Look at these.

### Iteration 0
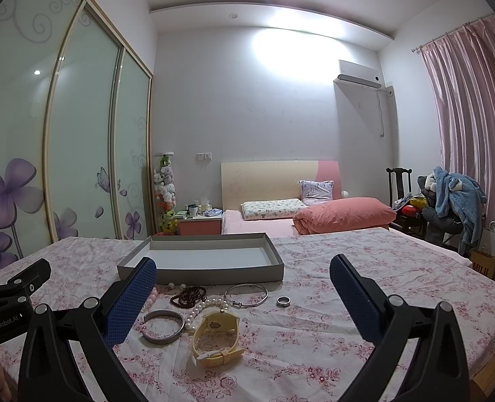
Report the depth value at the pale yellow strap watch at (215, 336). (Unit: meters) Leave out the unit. 0.22

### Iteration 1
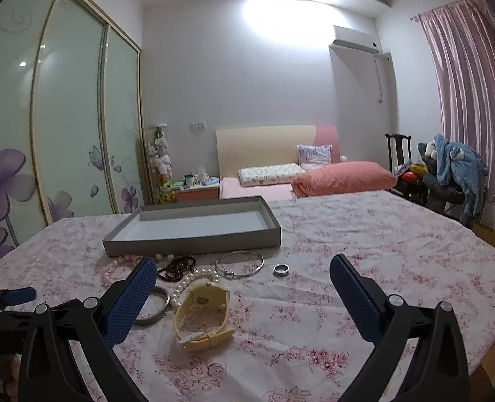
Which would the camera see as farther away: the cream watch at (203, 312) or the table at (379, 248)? table
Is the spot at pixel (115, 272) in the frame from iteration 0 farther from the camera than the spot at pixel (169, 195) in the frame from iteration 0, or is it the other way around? spot at pixel (169, 195) in the frame from iteration 0
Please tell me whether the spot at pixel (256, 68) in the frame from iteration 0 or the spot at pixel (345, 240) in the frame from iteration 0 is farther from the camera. spot at pixel (256, 68) in the frame from iteration 0

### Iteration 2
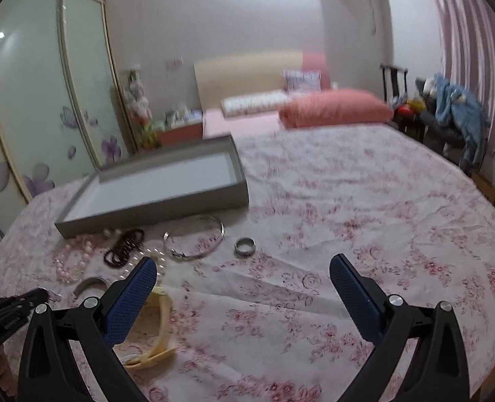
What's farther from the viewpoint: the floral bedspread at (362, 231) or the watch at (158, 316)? floral bedspread
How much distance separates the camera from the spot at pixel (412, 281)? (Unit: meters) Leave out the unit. 0.14
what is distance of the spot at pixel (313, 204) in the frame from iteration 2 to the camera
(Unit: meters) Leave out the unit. 0.25
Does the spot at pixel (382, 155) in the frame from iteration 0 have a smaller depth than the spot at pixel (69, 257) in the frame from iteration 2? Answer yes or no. no
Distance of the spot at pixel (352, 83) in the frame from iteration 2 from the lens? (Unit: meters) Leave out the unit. 2.10
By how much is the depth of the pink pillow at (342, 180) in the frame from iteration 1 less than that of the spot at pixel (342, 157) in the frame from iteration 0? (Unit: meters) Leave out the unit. 1.28
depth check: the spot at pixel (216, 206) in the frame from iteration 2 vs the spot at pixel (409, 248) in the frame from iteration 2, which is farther spot at pixel (216, 206) in the frame from iteration 2
